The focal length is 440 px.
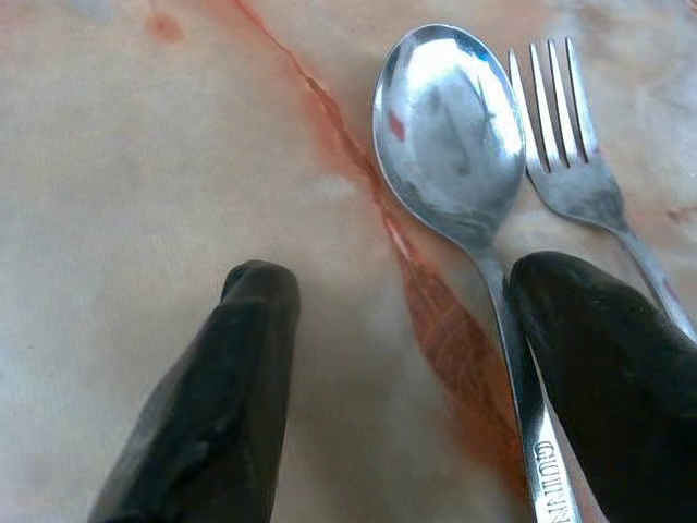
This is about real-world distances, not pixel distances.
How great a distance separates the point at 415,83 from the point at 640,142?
8.0 cm

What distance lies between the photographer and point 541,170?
0.128 meters

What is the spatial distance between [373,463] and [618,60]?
0.497ft

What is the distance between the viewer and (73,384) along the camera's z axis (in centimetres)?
9.1

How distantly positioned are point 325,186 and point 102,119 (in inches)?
2.42

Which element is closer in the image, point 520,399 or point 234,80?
point 520,399

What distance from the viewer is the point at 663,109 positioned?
0.144 metres

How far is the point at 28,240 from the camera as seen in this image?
10.2 cm

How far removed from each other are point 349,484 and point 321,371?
23 mm

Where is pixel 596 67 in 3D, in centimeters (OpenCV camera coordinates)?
(8.3, -6.4, 14.6)

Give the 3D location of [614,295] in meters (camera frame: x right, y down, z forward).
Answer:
(0.043, 0.006, 0.072)

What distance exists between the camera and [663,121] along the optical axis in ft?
0.466

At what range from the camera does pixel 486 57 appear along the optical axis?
0.115 meters

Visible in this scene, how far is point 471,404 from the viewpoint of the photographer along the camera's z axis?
10.2 centimetres

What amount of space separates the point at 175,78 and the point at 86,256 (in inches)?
2.10

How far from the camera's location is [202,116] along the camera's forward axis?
0.386 ft

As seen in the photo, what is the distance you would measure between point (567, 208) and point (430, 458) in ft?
0.259

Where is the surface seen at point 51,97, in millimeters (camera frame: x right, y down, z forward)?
(-79, -43, 116)

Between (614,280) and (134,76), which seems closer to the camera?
(614,280)

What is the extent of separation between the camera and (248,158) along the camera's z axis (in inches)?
4.54
